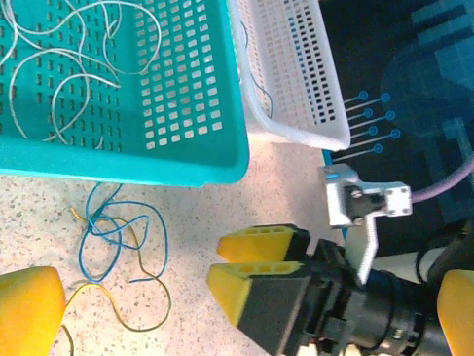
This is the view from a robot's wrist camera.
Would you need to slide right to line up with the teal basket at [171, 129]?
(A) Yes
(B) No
(B) No
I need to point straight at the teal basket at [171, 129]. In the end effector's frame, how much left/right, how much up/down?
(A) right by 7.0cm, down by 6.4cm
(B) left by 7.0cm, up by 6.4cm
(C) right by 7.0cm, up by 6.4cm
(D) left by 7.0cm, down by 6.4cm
(D) left by 7.0cm, down by 6.4cm
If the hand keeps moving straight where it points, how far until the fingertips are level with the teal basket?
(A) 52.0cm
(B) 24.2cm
(B) 24.2cm
